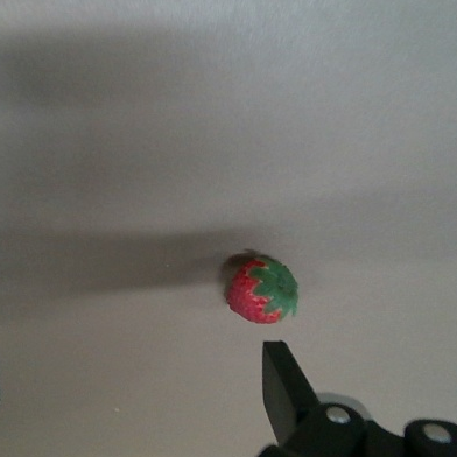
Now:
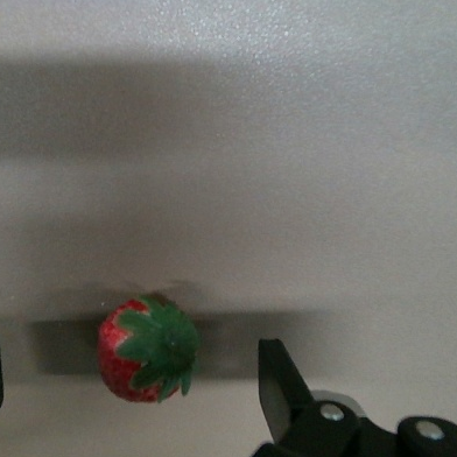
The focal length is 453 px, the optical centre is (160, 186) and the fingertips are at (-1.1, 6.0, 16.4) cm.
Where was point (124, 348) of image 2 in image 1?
[257, 291]
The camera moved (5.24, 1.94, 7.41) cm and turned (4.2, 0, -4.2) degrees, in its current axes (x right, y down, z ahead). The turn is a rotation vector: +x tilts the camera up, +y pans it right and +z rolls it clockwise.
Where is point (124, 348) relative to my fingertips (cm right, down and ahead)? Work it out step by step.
In image 1: (257, 291)
Lens distortion: small
Corrected for the turn = (257, 291) rotated by (-4.2, 0, 4.2) degrees = (250, 334)
Disparity in x = 250 - 124 = 126 px
Pixels from centre = 250 - 160 = 90 px
Depth = (focal length · move right - pixels from centre · move ahead) / disparity = (453 · 5.24 - 90 · 7.41) / 126 = (2373.72 - 666.9) / 126 = 1706.82 / 126 = 13.5 cm
Right of the camera = (x - centre x) · depth / focal length = (124 - 160) · 13.5 / 453 = -1.1 cm
Down from the camera = (y - centre y) · depth / focal length = (348 - 186) · 13.5 / 453 = 4.8 cm
From the fingertips = (right, down, depth) - fingertips = (-1.1, 4.8, 13.5) - (-1.1, 6.0, 16.4) = (0.0, -1.2, -2.9) cm
If I closed now, would that point be between the fingertips? maybe
